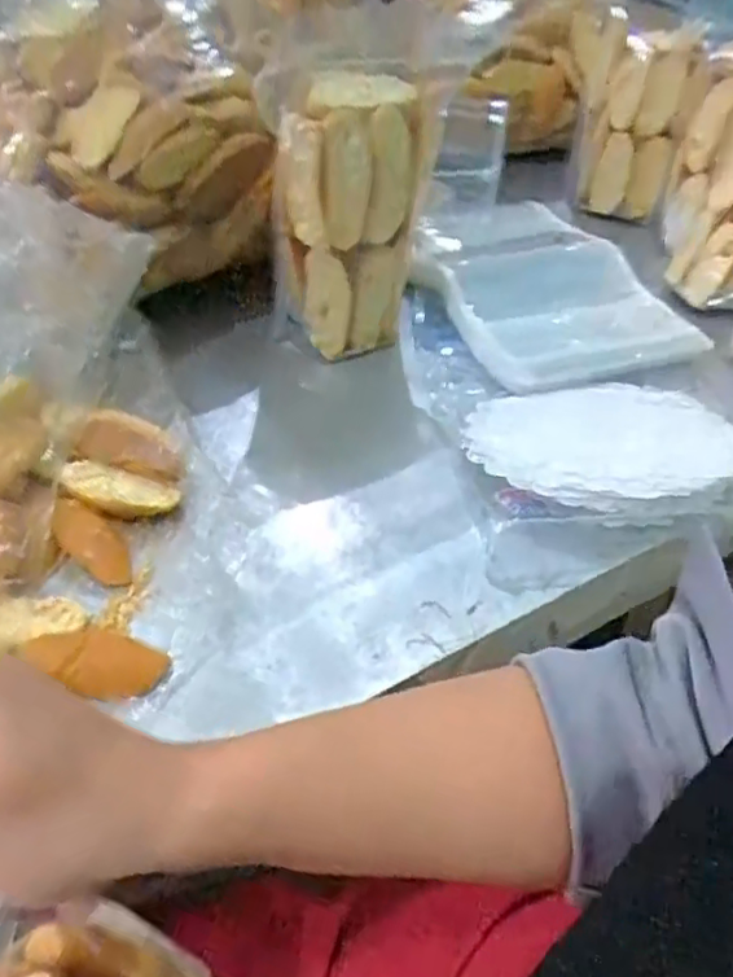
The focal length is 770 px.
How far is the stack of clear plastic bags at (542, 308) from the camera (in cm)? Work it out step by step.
Edge pixels: (420, 230), (711, 347)
Real span: about 30.5 cm
Apparent span = sqrt((711 - 420)^2 + (347 - 230)^2) = 314 px
Depth = focal length * real span / apparent span = 770 * 30.5 / 314 = 74.8 cm
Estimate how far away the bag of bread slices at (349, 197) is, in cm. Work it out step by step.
Edge pixels: (351, 71), (333, 361)
Real span: about 23.3 cm
Apparent span = sqrt((351 - 333)^2 + (361 - 71)^2) = 291 px
Depth = focal length * real span / apparent span = 770 * 23.3 / 291 = 61.7 cm
